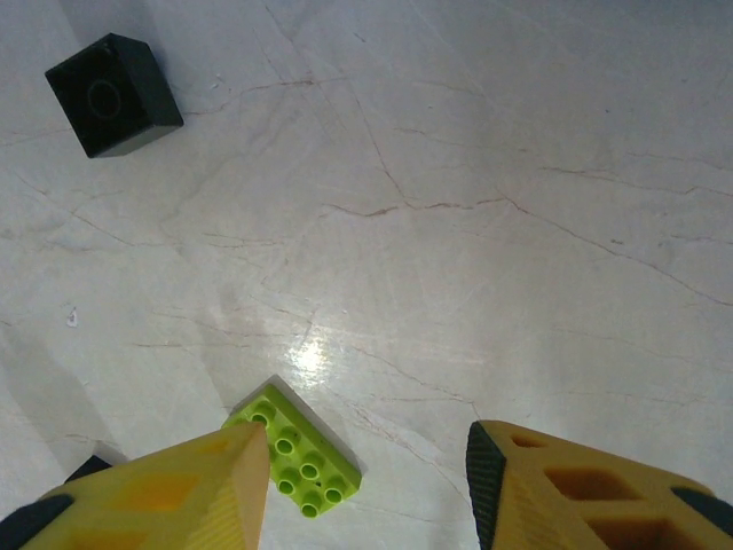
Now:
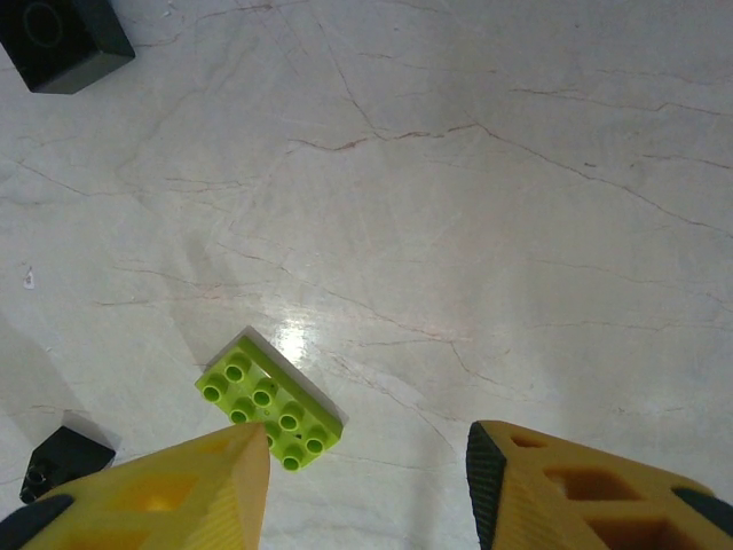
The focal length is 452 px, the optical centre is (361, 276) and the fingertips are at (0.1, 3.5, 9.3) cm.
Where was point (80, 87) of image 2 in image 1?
[132, 150]
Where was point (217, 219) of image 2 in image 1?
[250, 273]
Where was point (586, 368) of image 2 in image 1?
[608, 436]
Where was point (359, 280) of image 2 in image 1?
[384, 338]
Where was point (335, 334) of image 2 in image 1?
[358, 387]
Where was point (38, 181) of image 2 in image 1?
[87, 230]
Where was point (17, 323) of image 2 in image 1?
[58, 357]
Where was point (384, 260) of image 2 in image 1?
[409, 321]
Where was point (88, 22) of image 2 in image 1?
[145, 97]
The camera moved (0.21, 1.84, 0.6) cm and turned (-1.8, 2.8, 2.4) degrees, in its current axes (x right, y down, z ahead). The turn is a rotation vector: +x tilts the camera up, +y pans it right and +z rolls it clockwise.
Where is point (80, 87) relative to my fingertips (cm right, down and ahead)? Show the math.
Same point in image 1: (132, 150)
Lens distortion: small
Without the rotation = (132, 150) rotated by (1.8, -2.8, -2.4) degrees = (96, 141)
Shift in y = 141 - 87 = 54 px
Pixels from centre = 141 - 276 = -135 px
Depth = (focal length × move down - pixels from centre × move ahead) / shift = (452 × 1.84 - (-135) × 0.6) / 54 = (831.68 - (-81)) / 54 = 912.68 / 54 = 16.9 cm
Right of the camera ≈ -10.6 cm
Down from the camera ≈ -7.2 cm
From the fingertips = (right, down, depth) - fingertips = (-10.6, -7.2, 16.9) - (0.1, 3.5, 9.3) = (-10.7, -10.7, 7.6) cm
Is that point where the fingertips would close? no
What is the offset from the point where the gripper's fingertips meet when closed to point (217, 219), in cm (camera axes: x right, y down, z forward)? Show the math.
Same point in image 1: (250, 273)
Lens distortion: small
Without the rotation = (250, 273) rotated by (1.8, -2.8, -2.4) degrees = (226, 264)
Shift in y = 264 - 219 = 45 px
Pixels from centre = 264 - 276 = -12 px
Depth = (focal length × move down - pixels from centre × move ahead) / shift = (452 × 1.84 - (-12) × 0.6) / 45 = (831.68 - (-7.2)) / 45 = 838.88 / 45 = 18.6 cm
Right of the camera = (x - centre x) × depth / focal length = (217 - 361) × 18.6 / 452 = -5.9 cm
Down from the camera = (y - centre y) × depth / focal length = (219 - 276) × 18.6 / 452 = -2.3 cm
From the fingertips = (right, down, depth) - fingertips = (-5.9, -2.3, 18.6) - (0.1, 3.5, 9.3) = (-6.0, -5.8, 9.3) cm
Is that point where the fingertips would close? no
